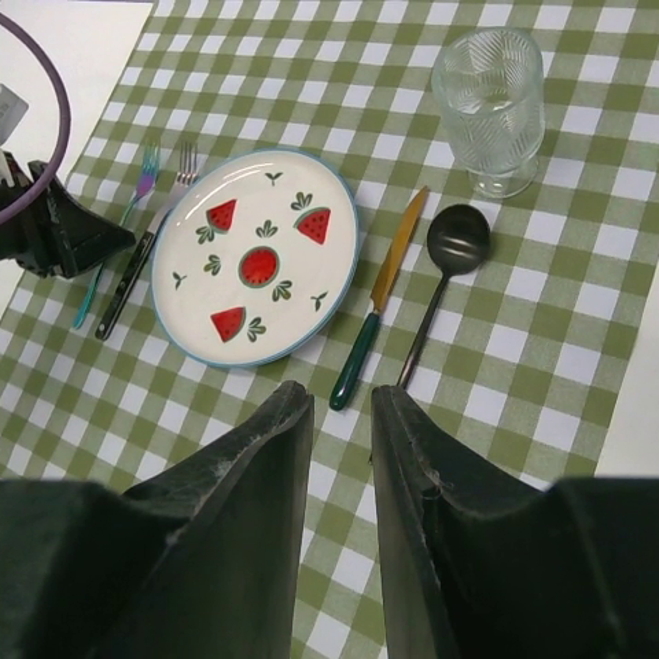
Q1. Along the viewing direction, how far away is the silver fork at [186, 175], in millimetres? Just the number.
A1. 549

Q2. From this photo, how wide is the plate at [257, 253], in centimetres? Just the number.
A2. 20.4

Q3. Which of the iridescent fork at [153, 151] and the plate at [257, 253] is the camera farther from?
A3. iridescent fork

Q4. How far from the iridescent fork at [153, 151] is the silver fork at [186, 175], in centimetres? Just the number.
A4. 6.1

